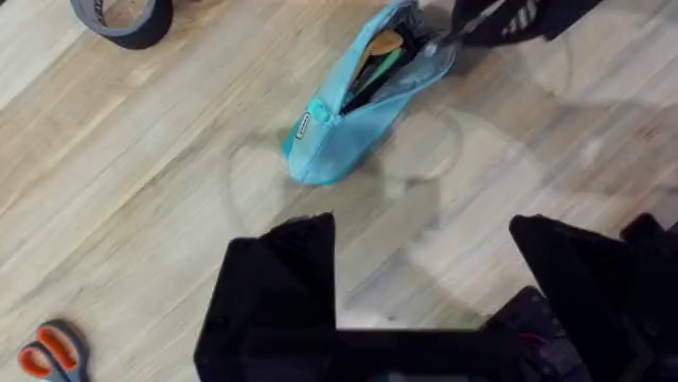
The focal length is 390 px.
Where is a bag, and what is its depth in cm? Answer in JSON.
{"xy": [355, 117], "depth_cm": 38.9}
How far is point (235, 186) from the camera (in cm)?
48.5
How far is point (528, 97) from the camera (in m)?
0.489
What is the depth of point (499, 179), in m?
0.495
